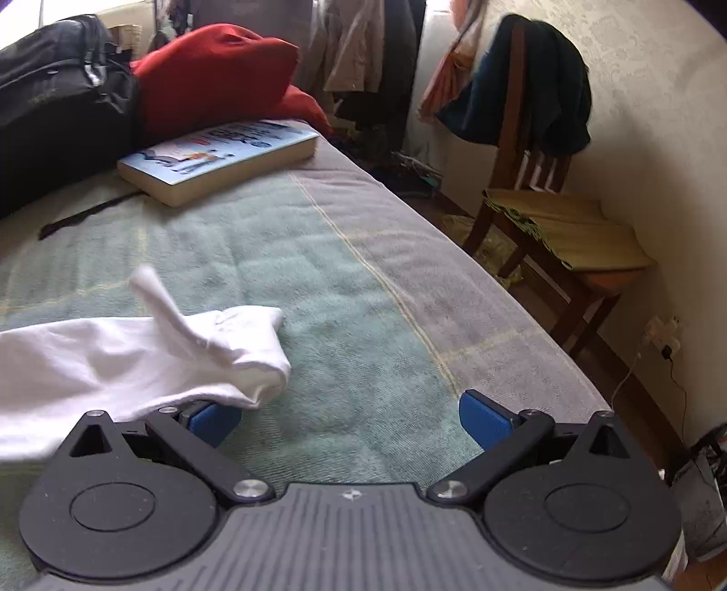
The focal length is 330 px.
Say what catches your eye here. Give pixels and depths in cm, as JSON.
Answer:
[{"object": "white shirt", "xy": [135, 353], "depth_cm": 15.4}, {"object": "wooden chair", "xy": [513, 98], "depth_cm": 61.4}, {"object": "book", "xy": [218, 155], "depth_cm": 38.5}]

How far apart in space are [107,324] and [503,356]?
26.9 cm

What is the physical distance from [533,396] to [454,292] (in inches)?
4.44

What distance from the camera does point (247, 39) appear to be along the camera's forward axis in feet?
1.589

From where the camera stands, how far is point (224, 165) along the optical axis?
0.359 meters

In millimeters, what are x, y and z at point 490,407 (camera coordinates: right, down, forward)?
(48, 33, 108)

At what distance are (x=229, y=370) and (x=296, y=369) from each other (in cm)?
5.8

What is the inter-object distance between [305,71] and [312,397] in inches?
68.07

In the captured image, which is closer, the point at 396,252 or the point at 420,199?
the point at 396,252

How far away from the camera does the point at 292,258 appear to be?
0.282m

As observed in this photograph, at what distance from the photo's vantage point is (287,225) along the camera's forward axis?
12.58 inches

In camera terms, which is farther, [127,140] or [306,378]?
[127,140]

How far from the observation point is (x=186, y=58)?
1.432 feet

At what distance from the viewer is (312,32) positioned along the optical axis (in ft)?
3.964

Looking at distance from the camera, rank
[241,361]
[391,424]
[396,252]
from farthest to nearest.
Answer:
[396,252] > [391,424] > [241,361]

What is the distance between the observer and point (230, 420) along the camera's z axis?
11.5 cm

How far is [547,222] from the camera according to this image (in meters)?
0.661

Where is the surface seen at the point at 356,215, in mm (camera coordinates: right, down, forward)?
(5, -105, 356)
